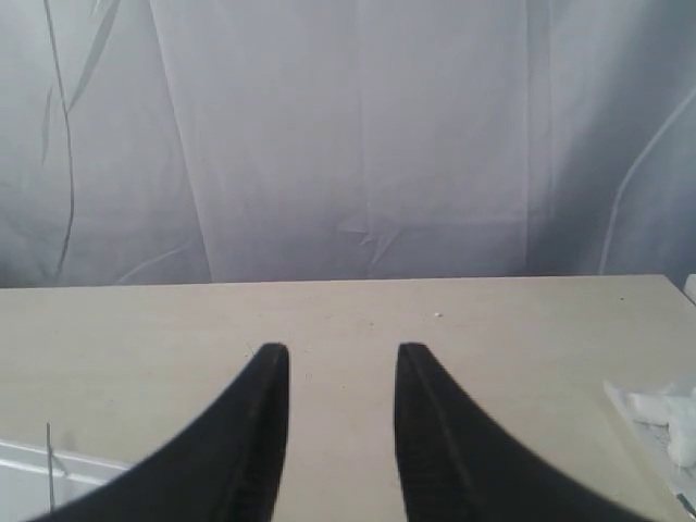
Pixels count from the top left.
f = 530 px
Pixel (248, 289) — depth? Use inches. Looks like 26.7 in.
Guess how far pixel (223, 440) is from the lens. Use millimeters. The camera is 77 mm from pixel (223, 440).
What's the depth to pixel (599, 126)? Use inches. I'd say 27.5 in.
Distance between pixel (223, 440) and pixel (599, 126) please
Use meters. Around 0.731 m, point to point.
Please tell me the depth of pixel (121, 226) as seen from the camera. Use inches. Looks like 32.4 in.
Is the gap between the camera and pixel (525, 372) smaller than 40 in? yes
